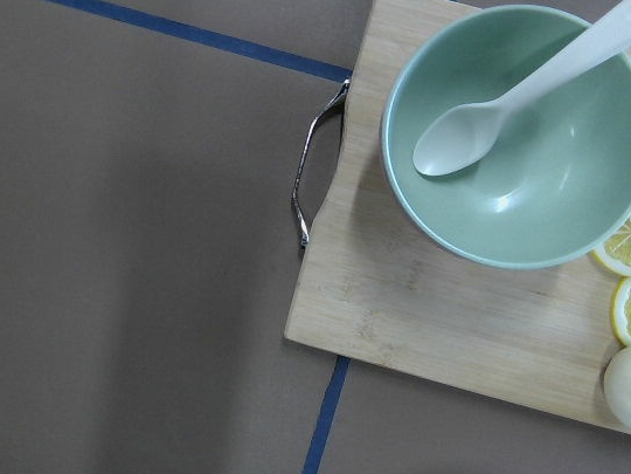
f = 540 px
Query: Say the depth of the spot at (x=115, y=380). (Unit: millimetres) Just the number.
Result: 362
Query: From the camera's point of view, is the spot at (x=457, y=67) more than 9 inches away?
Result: yep
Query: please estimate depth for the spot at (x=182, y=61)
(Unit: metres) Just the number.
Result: 0.361
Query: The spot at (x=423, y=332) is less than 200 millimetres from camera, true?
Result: nope
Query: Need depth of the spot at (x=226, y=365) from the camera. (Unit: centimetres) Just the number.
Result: 36.2
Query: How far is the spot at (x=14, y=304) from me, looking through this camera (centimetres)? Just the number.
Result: 36.2
